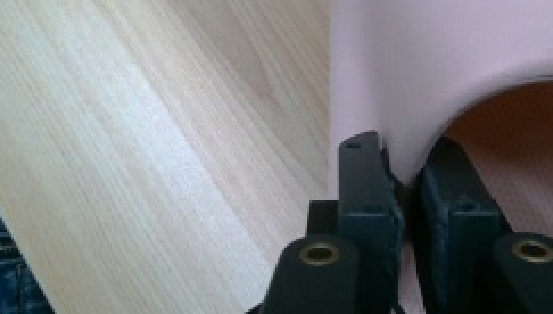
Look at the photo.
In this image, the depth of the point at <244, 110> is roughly 211 mm.
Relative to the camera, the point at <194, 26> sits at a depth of 221 mm.
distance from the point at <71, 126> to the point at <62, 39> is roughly 40 mm
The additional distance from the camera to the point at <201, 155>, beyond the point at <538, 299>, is 155 mm.
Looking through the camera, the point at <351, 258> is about 69 mm away.
